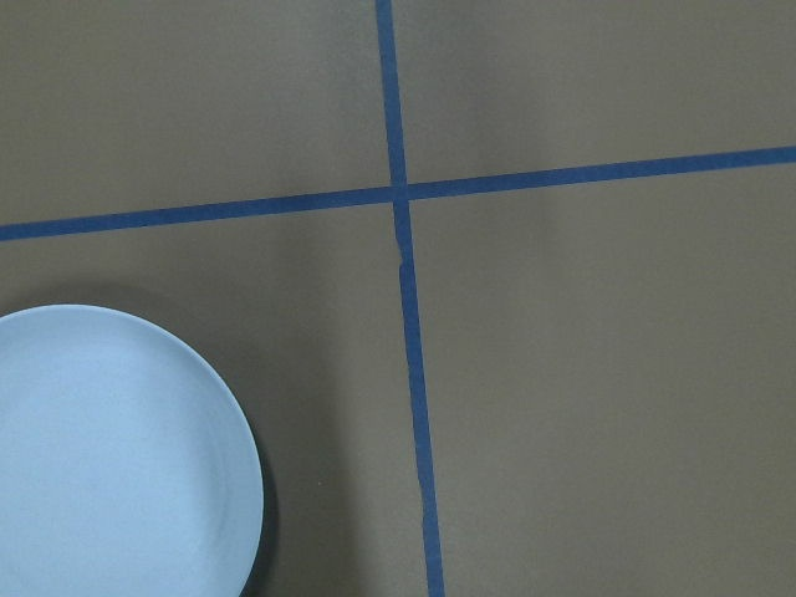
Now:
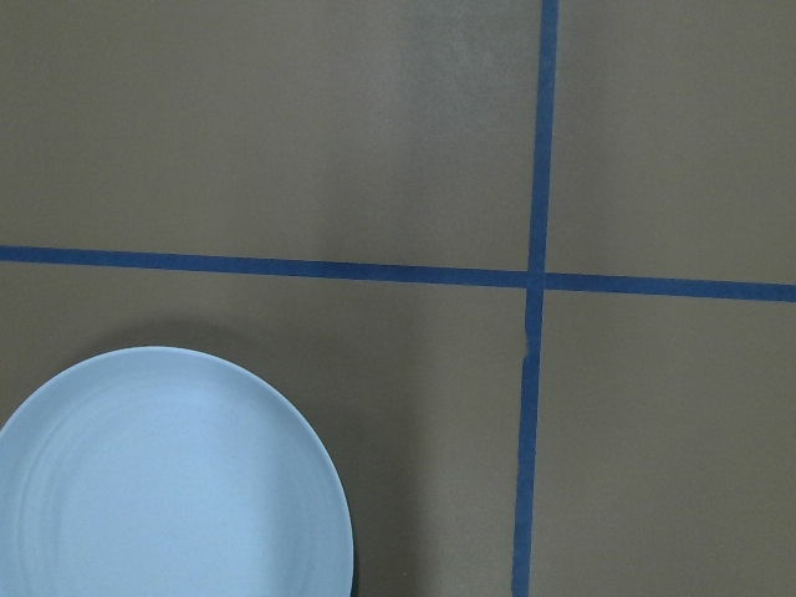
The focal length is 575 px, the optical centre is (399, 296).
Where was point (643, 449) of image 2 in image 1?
[519, 333]
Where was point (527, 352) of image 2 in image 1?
[402, 261]
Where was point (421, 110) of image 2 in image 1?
[268, 45]
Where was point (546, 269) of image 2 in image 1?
[408, 181]
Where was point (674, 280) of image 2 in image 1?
[526, 174]
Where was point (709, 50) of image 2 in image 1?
out of view
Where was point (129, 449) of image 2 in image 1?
[37, 414]
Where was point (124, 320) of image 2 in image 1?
[12, 291]
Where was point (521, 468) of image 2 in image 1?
[412, 369]
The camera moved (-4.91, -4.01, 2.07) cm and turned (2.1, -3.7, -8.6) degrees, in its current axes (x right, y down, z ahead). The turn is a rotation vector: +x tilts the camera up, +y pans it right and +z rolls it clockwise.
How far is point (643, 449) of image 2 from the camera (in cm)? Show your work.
Match in image 1: (519, 333)
Lens distortion: small
Corrected for the turn = (519, 333) rotated by (-2.1, 3.7, 8.6) degrees = (550, 376)
Disparity in x = 550 − 643 = -93 px
Pixels from centre = 550 − 399 = 151 px
Depth = (focal length × move right − pixels from centre × move ahead) / disparity = (575 × (-4.91) − 151 × 2.07) / (-93) = (-2823.25 − 312.57) / (-93) = -3135.82 / (-93) = 33.7 cm
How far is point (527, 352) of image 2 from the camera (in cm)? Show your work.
Match in image 1: (402, 261)
Lens distortion: small
Corrected for the turn = (402, 261) rotated by (-2.1, 3.7, 8.6) degrees = (443, 286)
Disparity in x = 443 − 527 = -84 px
Pixels from centre = 443 − 399 = 44 px
Depth = (focal length × move right − pixels from centre × move ahead) / disparity = (575 × (-4.91) − 44 × 2.07) / (-84) = (-2823.25 − 91.08) / (-84) = -2914.33 / (-84) = 34.7 cm
